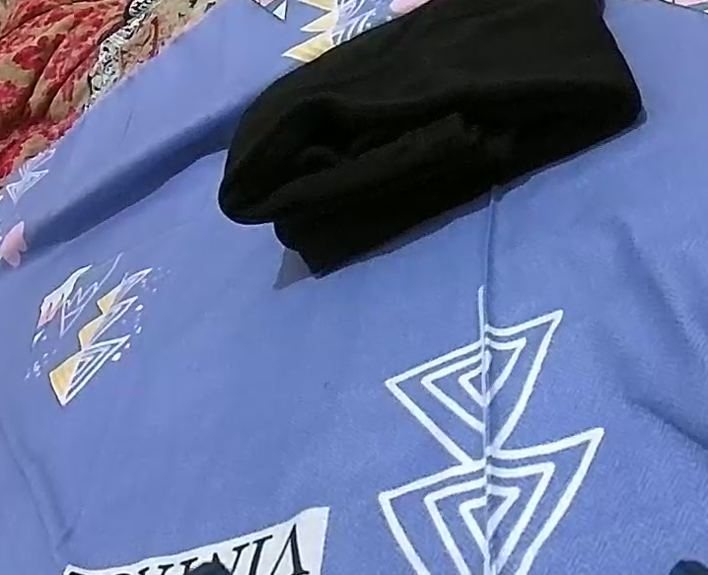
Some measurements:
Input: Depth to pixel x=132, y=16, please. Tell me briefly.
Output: The z-distance from the camera to pixel x=132, y=16 is 1005 mm.
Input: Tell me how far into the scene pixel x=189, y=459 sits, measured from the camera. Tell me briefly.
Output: The depth of pixel x=189, y=459 is 328 mm.
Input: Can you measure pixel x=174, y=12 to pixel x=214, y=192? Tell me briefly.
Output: The actual distance between pixel x=174, y=12 and pixel x=214, y=192 is close to 401 mm.
